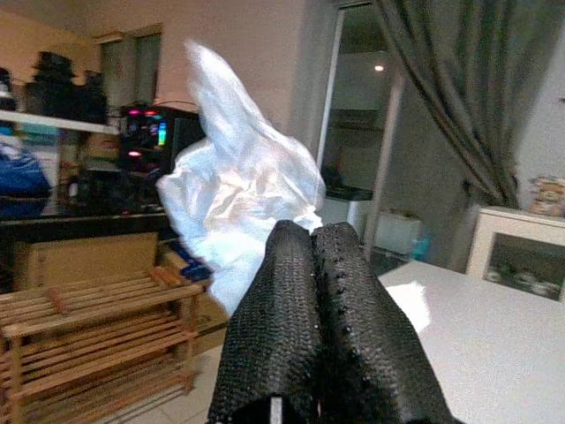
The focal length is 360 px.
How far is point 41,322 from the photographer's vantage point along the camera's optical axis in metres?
0.922

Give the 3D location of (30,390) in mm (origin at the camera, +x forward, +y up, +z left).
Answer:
(911, -466, 643)

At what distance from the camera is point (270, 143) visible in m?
0.135

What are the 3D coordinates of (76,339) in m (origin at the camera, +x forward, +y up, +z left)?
(1.063, -0.393, 0.616)

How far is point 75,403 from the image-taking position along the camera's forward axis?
3.619 ft

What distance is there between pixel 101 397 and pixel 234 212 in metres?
1.321

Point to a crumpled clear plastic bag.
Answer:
(238,194)

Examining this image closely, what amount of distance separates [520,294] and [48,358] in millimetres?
1279

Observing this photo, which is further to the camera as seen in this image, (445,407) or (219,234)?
(219,234)

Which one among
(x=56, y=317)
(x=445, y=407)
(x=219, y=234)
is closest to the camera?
(x=445, y=407)

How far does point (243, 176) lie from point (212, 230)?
2.3cm

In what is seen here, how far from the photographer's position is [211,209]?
13.4 cm

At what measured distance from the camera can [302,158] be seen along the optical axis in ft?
0.451

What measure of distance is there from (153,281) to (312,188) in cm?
127.9

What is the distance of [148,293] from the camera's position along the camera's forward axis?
1202 mm

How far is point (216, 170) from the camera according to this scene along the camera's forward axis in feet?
0.448

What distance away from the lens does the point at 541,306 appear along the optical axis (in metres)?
0.859
